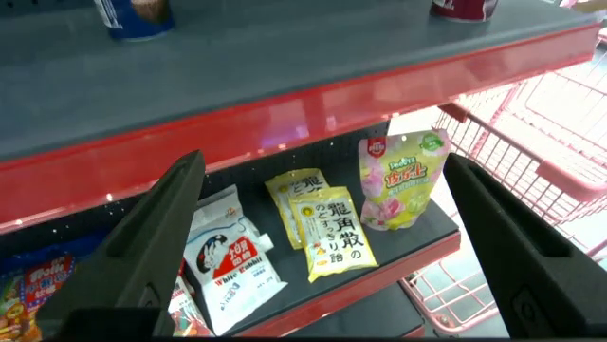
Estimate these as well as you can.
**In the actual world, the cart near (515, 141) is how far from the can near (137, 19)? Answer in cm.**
About 56.7 centimeters, straight-line.

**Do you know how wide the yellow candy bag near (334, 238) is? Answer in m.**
Around 0.119 meters across.

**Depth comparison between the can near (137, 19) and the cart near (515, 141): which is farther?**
The cart is more distant.

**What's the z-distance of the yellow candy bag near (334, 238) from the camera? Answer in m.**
Depth: 0.599 meters.

